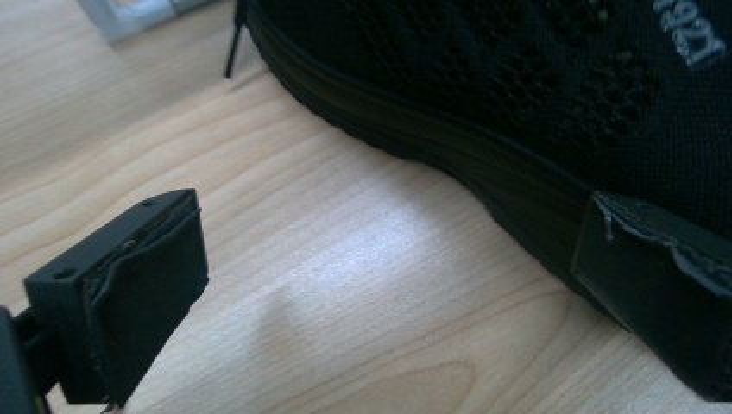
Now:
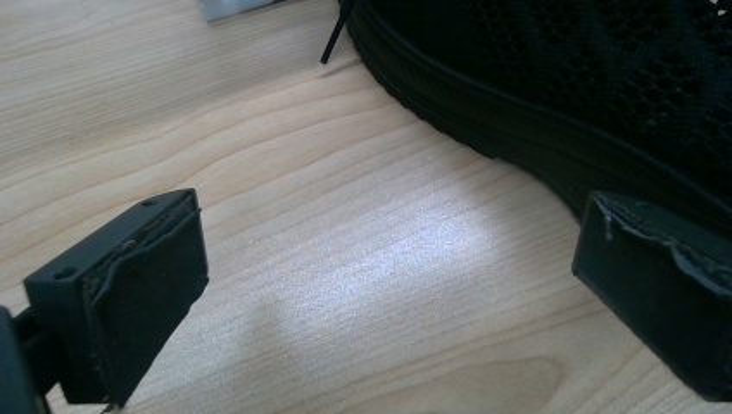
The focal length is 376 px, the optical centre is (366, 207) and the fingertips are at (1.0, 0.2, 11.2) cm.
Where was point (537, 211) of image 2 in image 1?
[451, 208]
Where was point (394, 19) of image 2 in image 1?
[285, 27]
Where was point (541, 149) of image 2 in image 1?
[441, 147]
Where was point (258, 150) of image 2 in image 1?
[166, 179]
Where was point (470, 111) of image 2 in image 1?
[370, 114]
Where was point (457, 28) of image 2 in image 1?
[339, 32]
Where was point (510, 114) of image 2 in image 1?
[404, 116]
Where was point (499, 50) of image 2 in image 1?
[378, 53]
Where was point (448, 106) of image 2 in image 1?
[350, 111]
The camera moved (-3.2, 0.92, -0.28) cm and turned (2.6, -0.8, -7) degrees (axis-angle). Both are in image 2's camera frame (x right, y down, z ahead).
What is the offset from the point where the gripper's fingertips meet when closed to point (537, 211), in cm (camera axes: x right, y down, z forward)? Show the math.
Same point in image 1: (451, 208)
Lens distortion: small
With the camera's turn undone = (451, 208) rotated by (-2.6, 0.8, 7) degrees = (455, 236)
Shift in x = 455 - 537 = -82 px
Pixels from centre = 455 - 366 = 89 px
Depth = (focal length · move right - pixels from centre · move ahead) / shift = (376 · (-3.2) - 89 · (-0.28)) / (-82) = (-1203.2 - (-24.92)) / (-82) = -1178.28 / (-82) = 14.4 cm
Right of the camera = (x - centre x) · depth / focal length = (537 - 366) · 14.4 / 376 = 6.5 cm
Down from the camera = (y - centre y) · depth / focal length = (211 - 207) · 14.4 / 376 = 0.2 cm
From the fingertips = (right, down, depth) - fingertips = (6.5, 0.2, 14.4) - (1.0, 0.2, 11.2) = (5.5, 0.0, 3.2) cm
Is that point where the fingertips would close? no
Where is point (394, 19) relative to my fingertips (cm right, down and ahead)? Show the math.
Same point in image 1: (285, 27)
Lens distortion: small
With the camera's turn undone = (285, 27) rotated by (-2.6, 0.8, 7) degrees = (313, 40)
Shift in x = 313 - 394 = -81 px
Pixels from centre = 313 - 366 = -53 px
Depth = (focal length · move right - pixels from centre · move ahead) / shift = (376 · (-3.2) - (-53) · (-0.28)) / (-81) = (-1203.2 - 14.84) / (-81) = -1218.04 / (-81) = 15.0 cm
Right of the camera = (x - centre x) · depth / focal length = (394 - 366) · 15.0 / 376 = 1.1 cm
Down from the camera = (y - centre y) · depth / focal length = (19 - 207) · 15.0 / 376 = -7.5 cm
From the fingertips = (right, down, depth) - fingertips = (1.1, -7.5, 15.0) - (1.0, 0.2, 11.2) = (0.1, -7.7, 3.8) cm
Is that point where the fingertips would close? no
